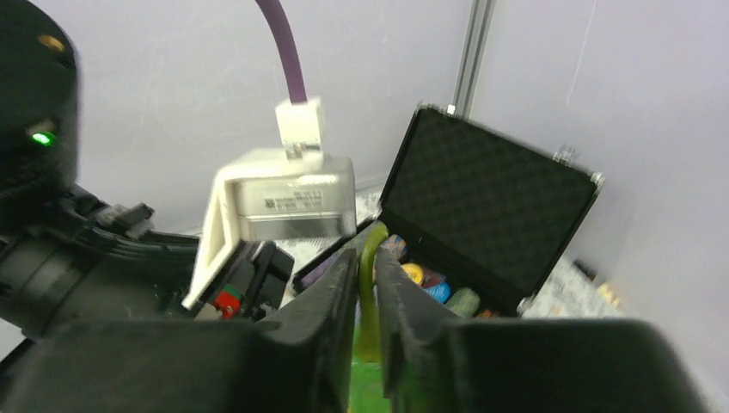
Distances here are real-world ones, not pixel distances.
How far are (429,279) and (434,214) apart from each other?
10.9 centimetres

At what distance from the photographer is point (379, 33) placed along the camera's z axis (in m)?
0.646

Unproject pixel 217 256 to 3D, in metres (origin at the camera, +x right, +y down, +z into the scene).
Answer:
(-0.053, 0.016, 0.131)

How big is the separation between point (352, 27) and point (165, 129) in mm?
352

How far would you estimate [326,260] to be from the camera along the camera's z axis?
0.588 m

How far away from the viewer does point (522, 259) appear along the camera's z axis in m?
0.550

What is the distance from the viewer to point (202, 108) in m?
0.604

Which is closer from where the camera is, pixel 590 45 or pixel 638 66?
pixel 638 66

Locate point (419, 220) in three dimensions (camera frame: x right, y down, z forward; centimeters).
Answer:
(8.9, 1.7, 64.2)

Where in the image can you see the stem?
(368, 275)

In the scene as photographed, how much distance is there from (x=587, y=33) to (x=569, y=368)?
2.101 feet

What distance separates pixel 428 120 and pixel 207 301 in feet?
1.730

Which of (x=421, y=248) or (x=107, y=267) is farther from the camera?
(x=421, y=248)

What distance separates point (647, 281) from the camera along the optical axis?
55.1 cm

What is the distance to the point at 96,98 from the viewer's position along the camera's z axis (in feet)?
1.748

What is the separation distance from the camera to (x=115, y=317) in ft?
0.460

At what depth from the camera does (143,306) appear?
0.144 m

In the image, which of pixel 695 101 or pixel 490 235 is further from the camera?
pixel 490 235
